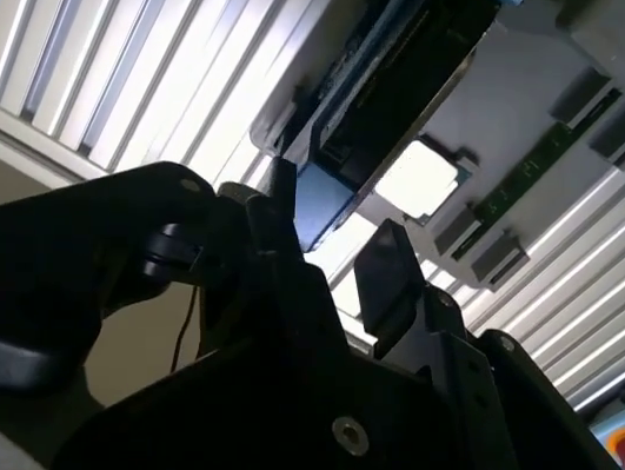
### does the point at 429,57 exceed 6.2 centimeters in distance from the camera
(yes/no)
Yes.

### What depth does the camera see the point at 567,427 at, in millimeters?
90 millimeters.

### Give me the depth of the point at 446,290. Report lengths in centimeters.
35.5 centimeters.

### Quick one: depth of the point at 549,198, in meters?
0.311 meters.

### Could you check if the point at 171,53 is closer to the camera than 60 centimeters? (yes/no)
Yes.

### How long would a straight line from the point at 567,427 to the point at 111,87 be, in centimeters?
29.9 centimeters.

